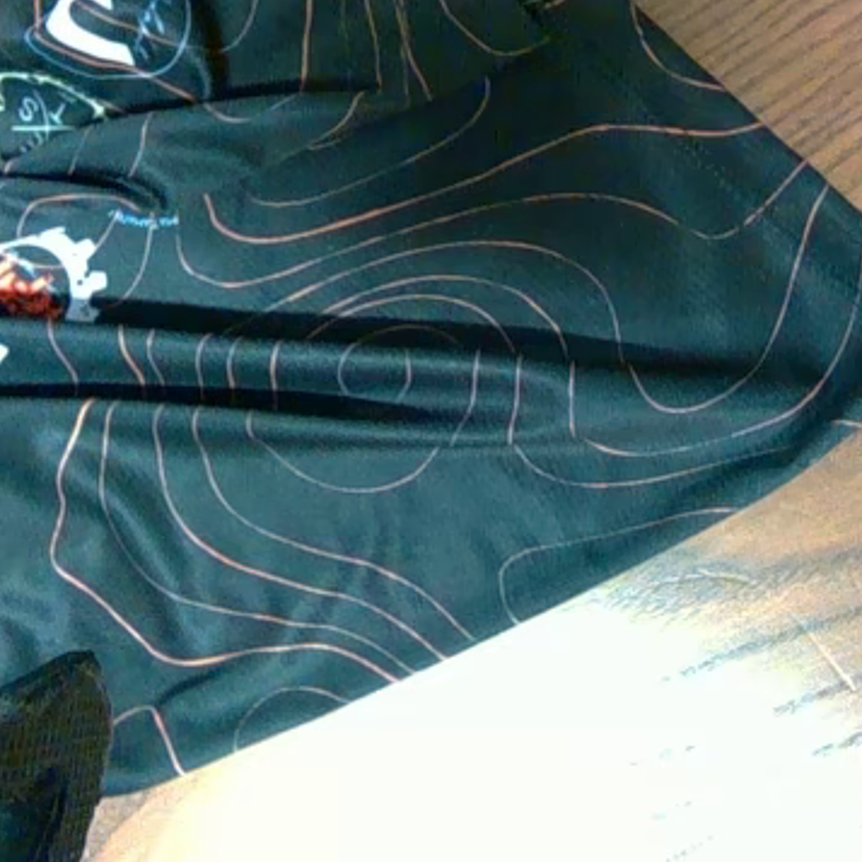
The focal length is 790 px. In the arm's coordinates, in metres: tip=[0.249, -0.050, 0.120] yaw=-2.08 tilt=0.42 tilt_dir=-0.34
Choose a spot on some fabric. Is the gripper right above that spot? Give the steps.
Fabric: pixel (286, 312)
Spot straight below the gripper: (522, 539)
Error right in the image ≈ -0.069 m
Error up in the image ≈ 0.066 m
Image right, in the arm's axes = (cos(yaw), sin(yaw)) = (cos(-2.08), sin(-2.08)) = (-0.487, -0.873)
Image up, in the arm's axes = (-sin(yaw), cos(yaw)) = (0.873, -0.487)
Move = error right × image right + error up × image up = -0.069 × (-0.487, -0.873) + 0.066 × (0.873, -0.487) = (0.091, 0.028) m
Goal = tip + move = (0.249, -0.050) + (0.091, 0.028) = (0.340, -0.022) m
Distance to move = √(0.091² + 0.028²) = 0.095 m
Lined up (within 0.02 m)? 0.095 ≥ 0.02, so no
